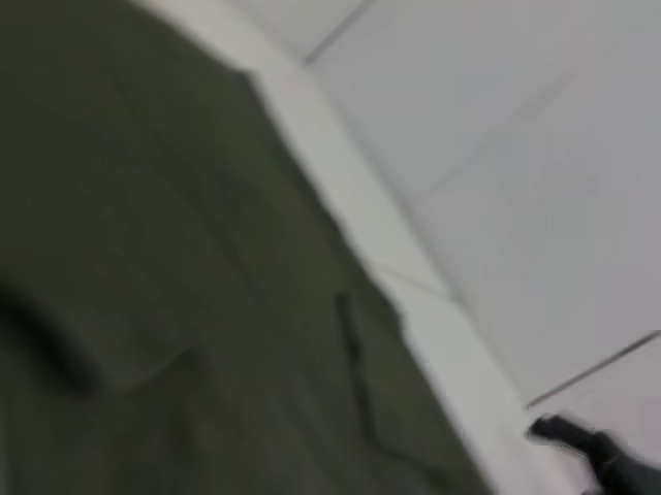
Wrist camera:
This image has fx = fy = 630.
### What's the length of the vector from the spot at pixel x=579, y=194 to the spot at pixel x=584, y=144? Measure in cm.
about 5.8 centimeters

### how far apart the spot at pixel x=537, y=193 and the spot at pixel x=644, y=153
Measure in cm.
about 11.8 centimeters

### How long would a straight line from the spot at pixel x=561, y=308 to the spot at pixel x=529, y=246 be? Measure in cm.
about 8.0 centimeters

